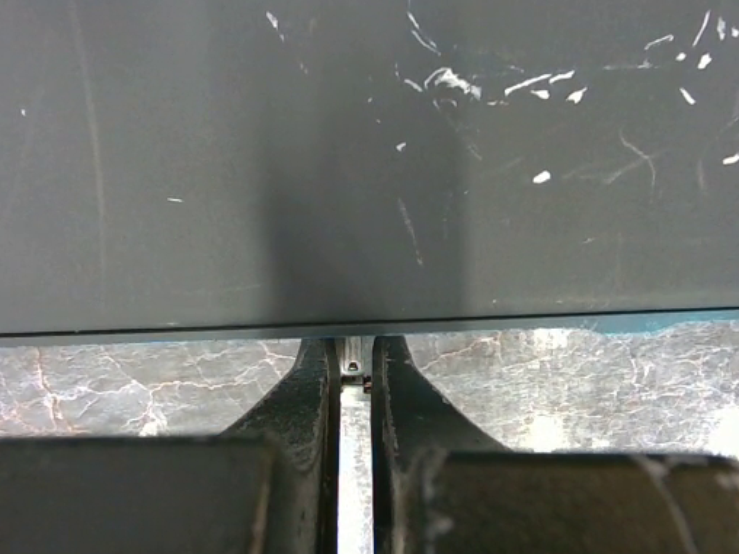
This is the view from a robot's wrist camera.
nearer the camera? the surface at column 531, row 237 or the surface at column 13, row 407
surface at column 531, row 237
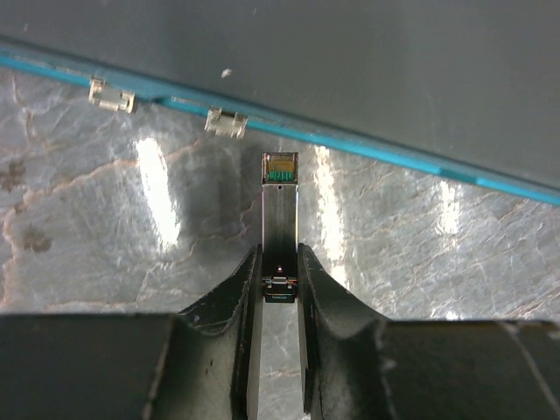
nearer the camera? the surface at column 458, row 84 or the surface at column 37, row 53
surface at column 37, row 53
